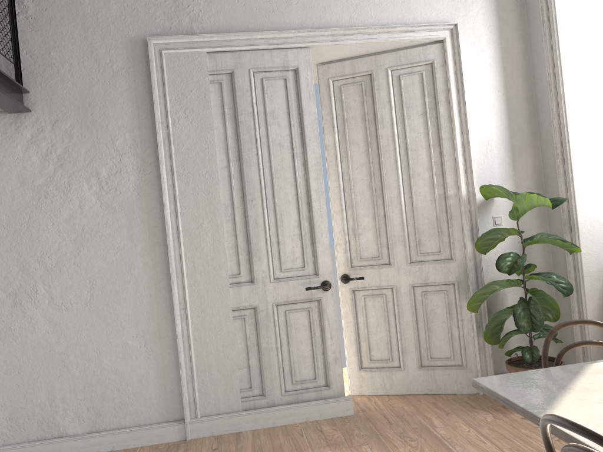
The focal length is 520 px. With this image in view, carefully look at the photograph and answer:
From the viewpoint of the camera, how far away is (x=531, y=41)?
4198 millimetres

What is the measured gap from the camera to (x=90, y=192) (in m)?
3.74

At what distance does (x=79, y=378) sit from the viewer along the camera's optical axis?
371cm

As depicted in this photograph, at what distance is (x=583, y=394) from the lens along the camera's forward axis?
1721 mm

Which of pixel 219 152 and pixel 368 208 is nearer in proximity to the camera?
pixel 219 152

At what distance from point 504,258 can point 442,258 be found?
2.02 feet

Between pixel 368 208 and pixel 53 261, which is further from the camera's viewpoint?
pixel 368 208

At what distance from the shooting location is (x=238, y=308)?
12.8 ft

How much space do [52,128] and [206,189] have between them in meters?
1.16

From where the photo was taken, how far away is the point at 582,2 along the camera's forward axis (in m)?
3.90

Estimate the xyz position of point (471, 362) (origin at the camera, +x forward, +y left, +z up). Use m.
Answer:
(4.13, -1.34, -1.04)

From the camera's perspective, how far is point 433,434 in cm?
343

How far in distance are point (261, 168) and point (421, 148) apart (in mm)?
1320

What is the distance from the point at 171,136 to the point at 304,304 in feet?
5.22

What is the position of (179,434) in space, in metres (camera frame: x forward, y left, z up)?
(3.77, 0.88, -1.47)

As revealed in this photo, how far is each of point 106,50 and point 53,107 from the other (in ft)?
1.81

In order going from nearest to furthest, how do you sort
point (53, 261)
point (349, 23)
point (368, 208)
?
point (53, 261)
point (349, 23)
point (368, 208)

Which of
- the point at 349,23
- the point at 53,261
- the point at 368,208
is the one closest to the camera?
the point at 53,261

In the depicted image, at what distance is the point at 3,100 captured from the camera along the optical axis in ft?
11.0

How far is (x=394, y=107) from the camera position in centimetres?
427

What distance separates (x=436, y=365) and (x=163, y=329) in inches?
85.3

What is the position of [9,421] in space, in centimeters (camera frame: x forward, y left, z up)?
(364, 204, -133)
